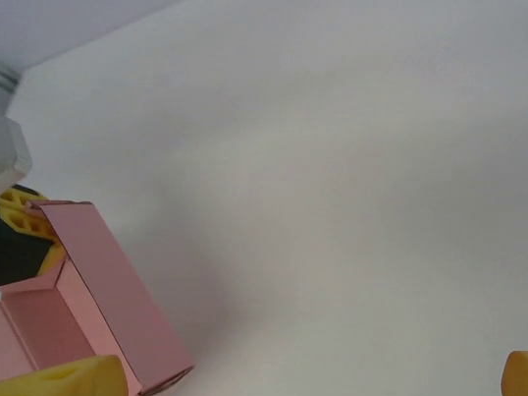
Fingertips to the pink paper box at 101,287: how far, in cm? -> around 19.2 cm
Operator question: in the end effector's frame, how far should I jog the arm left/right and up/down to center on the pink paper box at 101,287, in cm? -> left by 13.1 cm and down by 6.3 cm
